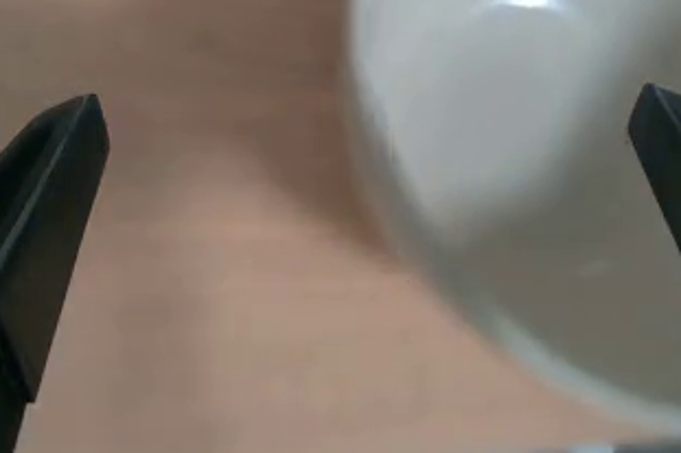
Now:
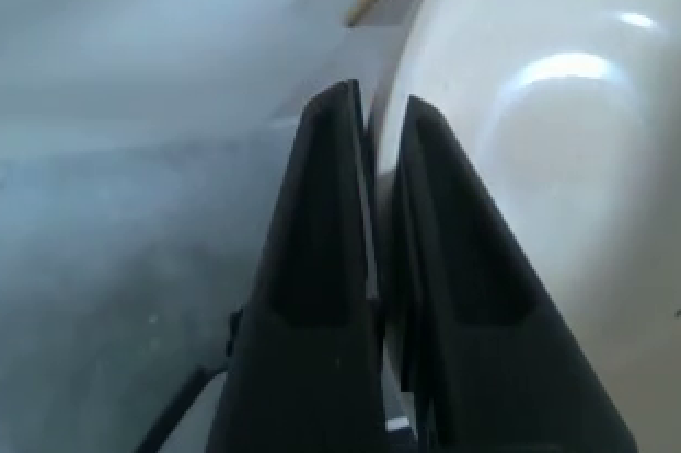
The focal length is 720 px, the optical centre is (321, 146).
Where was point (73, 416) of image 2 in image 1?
out of view
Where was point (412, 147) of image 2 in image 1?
on the gripper
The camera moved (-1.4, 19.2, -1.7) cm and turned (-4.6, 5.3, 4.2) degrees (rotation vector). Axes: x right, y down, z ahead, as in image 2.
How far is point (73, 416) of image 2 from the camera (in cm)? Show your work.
Match in image 1: out of view, so can't triangulate
Depth ≈ 84.5 cm
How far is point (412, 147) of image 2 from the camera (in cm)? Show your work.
Match in image 1: it moves with the camera, so can't triangulate
Depth ≈ 9.8 cm
